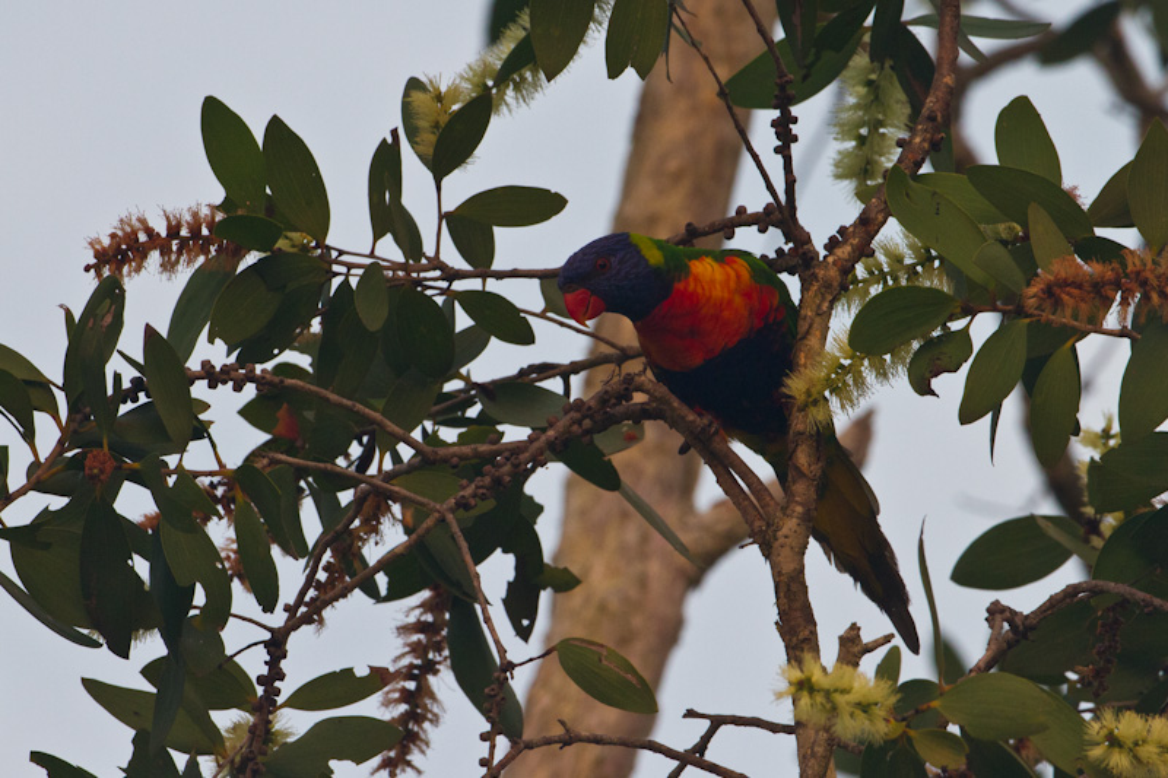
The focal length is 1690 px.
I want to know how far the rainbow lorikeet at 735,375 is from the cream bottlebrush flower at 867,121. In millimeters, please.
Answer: 215mm
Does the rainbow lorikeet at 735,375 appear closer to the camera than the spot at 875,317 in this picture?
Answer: nope
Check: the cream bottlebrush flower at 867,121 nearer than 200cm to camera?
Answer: yep
